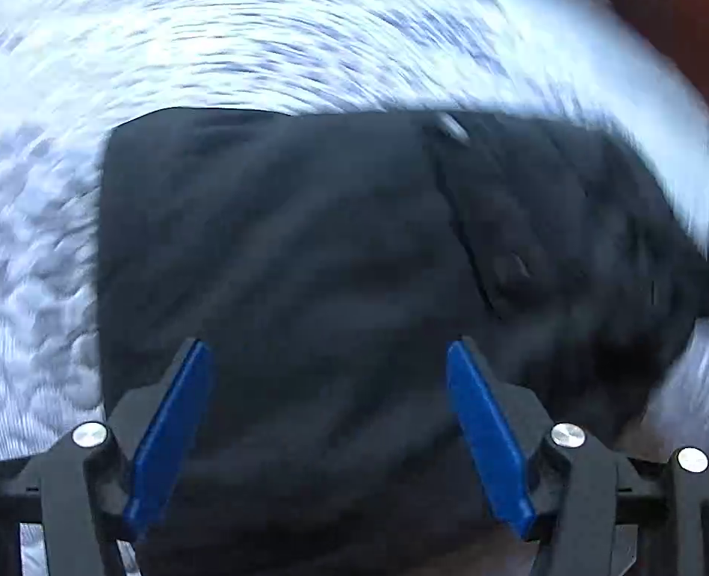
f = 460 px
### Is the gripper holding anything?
No, its jaws are open with nothing gripped between them.

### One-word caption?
Fabric

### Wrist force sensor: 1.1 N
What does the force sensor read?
The wrist force sensor reads 1.1 N.

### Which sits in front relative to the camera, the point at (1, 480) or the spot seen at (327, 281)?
The point at (1, 480).

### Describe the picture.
An open gripper with blue-padded fingers is over a dark piece of fabric lying on a pale, textured surface, with some motion blur.

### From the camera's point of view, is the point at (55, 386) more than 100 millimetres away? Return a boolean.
True

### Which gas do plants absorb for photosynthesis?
Carbon dioxide

